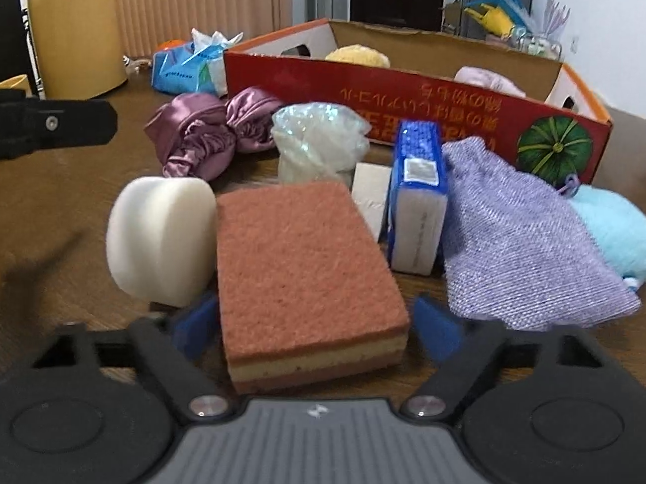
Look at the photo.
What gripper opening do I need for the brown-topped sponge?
61 mm

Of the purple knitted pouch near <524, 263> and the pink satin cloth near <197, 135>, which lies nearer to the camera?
The purple knitted pouch

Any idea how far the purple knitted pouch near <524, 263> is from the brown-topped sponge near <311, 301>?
97 mm

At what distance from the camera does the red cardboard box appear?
225 mm

